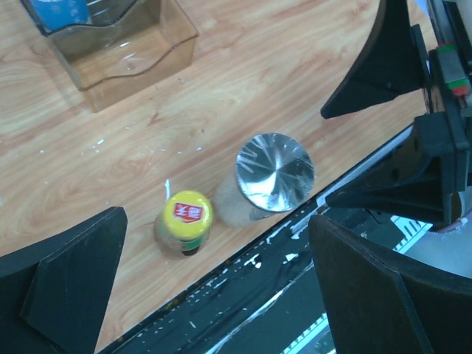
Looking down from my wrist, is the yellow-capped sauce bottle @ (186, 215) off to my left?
yes
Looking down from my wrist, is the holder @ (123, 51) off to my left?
yes
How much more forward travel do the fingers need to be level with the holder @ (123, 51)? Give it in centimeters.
33.5
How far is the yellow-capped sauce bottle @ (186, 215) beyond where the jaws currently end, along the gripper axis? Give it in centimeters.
3.3
